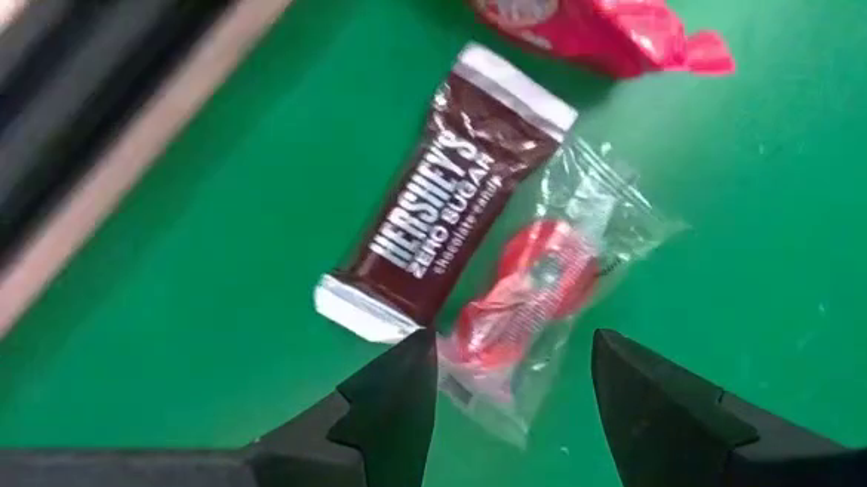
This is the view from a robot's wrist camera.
To push the red-wrapped sweet @ <595, 27> off the farther of the photo's left and right edges, which side of it do I poke, right or left? Answer: Right
Would the dark brown bar @ <443, 207> have to move leftward in the image to sit directly above or below the red-wrapped sweet @ <595, 27>? Answer: No
